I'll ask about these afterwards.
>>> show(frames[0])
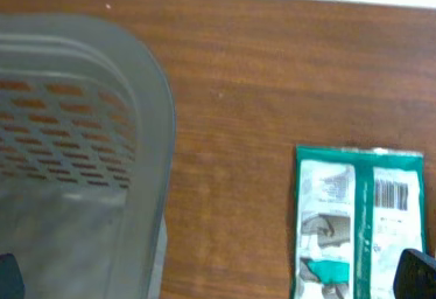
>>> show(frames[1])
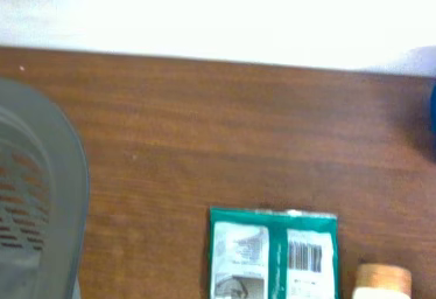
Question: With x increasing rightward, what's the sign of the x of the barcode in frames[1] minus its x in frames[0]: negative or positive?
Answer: Negative

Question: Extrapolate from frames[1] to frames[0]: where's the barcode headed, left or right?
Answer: Right

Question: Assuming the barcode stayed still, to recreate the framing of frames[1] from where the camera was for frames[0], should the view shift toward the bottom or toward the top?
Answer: Toward the top

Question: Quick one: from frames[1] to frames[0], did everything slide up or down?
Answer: Up

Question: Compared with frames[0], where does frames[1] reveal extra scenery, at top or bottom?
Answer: Top

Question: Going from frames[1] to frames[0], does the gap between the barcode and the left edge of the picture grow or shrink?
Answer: Grow

